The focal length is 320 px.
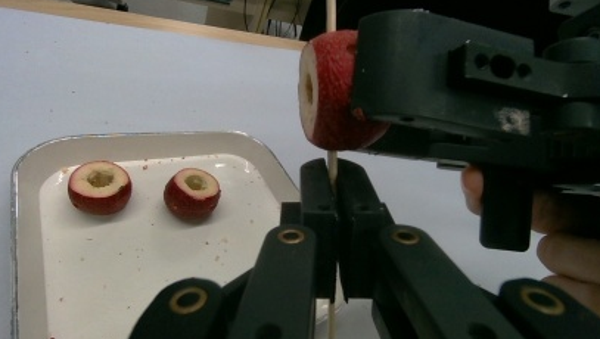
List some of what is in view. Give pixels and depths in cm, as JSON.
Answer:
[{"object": "white tray", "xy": [27, 158], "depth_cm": 16.3}]

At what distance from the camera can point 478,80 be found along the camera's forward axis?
6.6 centimetres

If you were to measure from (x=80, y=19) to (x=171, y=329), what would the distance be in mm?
383

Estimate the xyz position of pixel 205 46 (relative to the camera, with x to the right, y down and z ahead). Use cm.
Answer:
(-11.4, -14.9, 38.5)

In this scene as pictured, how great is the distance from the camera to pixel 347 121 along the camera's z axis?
75 millimetres

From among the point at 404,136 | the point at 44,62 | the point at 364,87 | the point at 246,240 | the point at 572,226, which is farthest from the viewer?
the point at 44,62

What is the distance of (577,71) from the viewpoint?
2.71 inches

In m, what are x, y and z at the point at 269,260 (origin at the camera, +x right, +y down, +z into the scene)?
(-0.006, 0.017, 0.061)

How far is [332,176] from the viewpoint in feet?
0.30

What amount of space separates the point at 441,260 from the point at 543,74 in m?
0.05

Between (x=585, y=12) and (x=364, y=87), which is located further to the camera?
(x=585, y=12)

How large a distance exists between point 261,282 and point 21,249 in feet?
0.45

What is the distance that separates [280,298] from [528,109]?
6.8 cm

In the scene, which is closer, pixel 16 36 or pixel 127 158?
pixel 127 158

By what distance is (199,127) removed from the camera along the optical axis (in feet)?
0.87

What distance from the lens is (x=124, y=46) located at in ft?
1.03

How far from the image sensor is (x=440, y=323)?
46mm

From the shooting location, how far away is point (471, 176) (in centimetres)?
13.3
